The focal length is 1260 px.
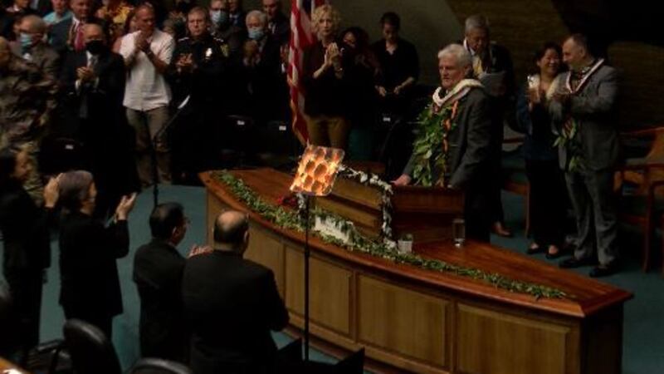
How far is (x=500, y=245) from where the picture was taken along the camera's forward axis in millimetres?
9633

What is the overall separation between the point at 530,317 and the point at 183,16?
7.63 meters

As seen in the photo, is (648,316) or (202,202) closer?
(648,316)

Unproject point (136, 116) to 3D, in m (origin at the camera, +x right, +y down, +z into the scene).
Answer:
(-1.78, -0.64, 11.43)

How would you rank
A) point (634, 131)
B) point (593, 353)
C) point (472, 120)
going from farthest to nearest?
point (634, 131) → point (472, 120) → point (593, 353)

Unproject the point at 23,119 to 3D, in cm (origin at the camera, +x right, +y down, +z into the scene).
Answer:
(-247, -54, 1005)

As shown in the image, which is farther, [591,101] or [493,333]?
[591,101]

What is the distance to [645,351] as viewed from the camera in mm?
7625

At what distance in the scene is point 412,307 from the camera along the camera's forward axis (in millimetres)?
6895

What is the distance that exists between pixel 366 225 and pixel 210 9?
5.89 m

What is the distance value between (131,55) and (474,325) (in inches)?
219

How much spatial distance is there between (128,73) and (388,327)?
5063 millimetres

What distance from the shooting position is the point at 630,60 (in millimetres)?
10711

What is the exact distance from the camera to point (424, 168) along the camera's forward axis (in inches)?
308

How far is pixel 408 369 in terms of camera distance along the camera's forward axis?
697 centimetres

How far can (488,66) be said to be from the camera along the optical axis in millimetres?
9523

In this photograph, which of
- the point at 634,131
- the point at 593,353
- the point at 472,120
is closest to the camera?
the point at 593,353

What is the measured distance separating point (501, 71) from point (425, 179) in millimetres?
2165

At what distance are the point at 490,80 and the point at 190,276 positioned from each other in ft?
14.2

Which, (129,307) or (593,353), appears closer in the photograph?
(593,353)

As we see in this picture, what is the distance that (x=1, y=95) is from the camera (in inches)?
394

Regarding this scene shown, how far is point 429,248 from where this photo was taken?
7.31m

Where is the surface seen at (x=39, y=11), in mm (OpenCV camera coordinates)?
(-3121, -1872, 13391)
